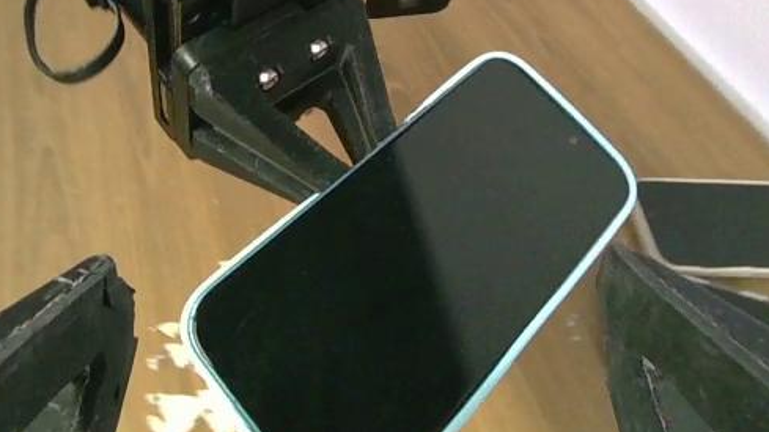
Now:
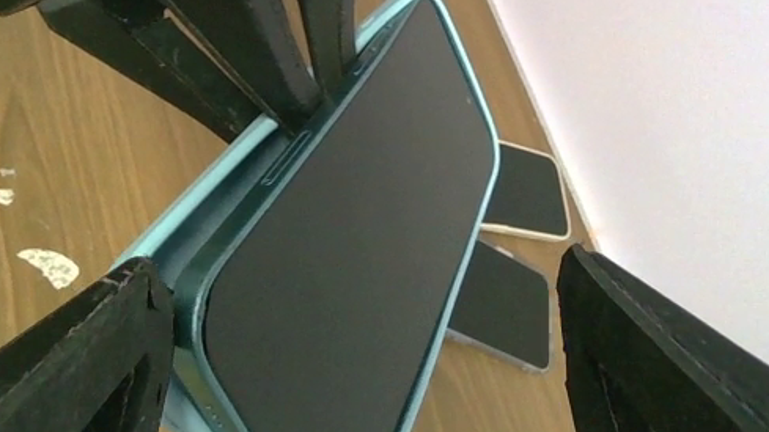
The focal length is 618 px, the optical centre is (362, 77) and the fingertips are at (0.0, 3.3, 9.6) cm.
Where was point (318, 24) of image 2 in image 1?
[349, 116]
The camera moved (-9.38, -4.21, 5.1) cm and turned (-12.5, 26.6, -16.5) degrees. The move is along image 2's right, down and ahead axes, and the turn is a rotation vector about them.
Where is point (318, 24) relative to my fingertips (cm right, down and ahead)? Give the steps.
Same point in image 1: (349, 116)
Lens distortion: small
With the camera's turn undone = (349, 116) rotated by (12.5, -26.6, 16.5) degrees = (46, -76)
Shift in x = 46 − 318 = -272 px
Pixels from centre = 46 − 362 = -316 px
Depth = (focal length × move right − pixels from centre × move ahead) ÷ shift = (618 × (-9.38) − (-316) × 5.1) ÷ (-272) = (-5796.84 − (-1611.6)) ÷ (-272) = -4185.24 ÷ (-272) = 15.4 cm
Right of the camera = (x − centre x) × depth ÷ focal length = (318 − 362) × 15.4 ÷ 618 = -1.1 cm
Down from the camera = (y − centre y) × depth ÷ focal length = (24 − 77) × 15.4 ÷ 618 = -1.3 cm
From the fingertips = (right, down, depth) − fingertips = (-1.1, -1.3, 15.4) − (0.0, 3.3, 9.6) = (-1.1, -4.6, 5.8) cm
Is that point where the fingertips would close? no
